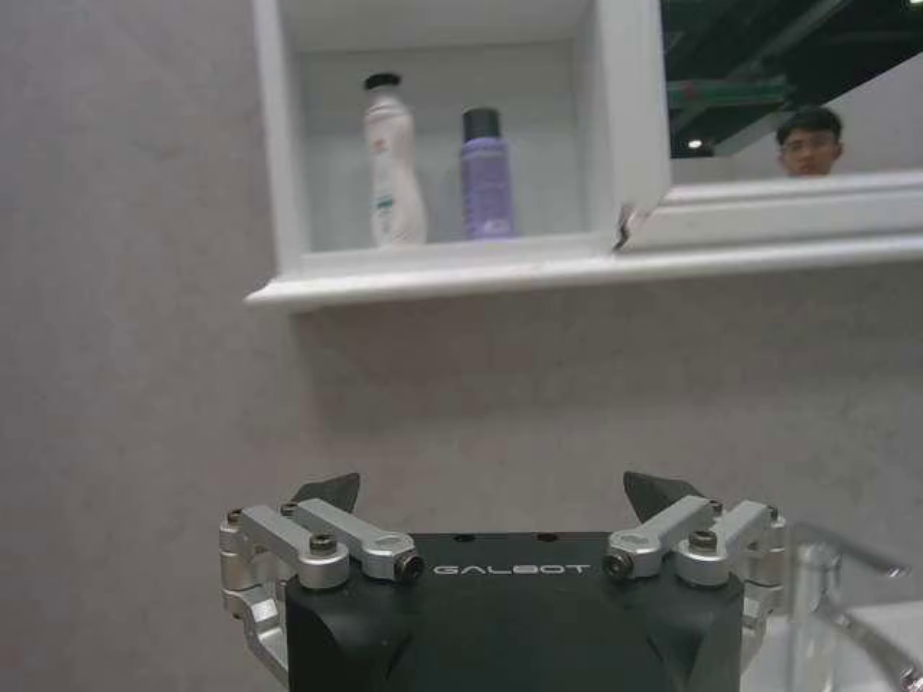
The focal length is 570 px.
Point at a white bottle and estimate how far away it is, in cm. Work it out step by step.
Position in the image: (398, 212)
Endpoints: (388, 74), (400, 244)
Size in the image = √((400 - 388)² + (244 - 74)²) = 170 px
True size ≈ 14.2 cm
Depth = focal length × true size / size in the image = 570 × 14.2 / 170 = 47.6 cm
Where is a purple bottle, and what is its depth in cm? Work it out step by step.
Position in the image: (485, 152)
Endpoints: (461, 175), (510, 171)
Size in the image = √((510 - 461)² + (175 - 171)²) = 49 px
True size ≈ 4.3 cm
Depth = focal length × true size / size in the image = 570 × 4.3 / 49 = 50.0 cm
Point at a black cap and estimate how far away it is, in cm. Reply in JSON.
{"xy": [482, 121], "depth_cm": 49.8}
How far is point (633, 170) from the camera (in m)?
0.46
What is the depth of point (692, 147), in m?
0.48
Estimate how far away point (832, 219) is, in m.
0.47
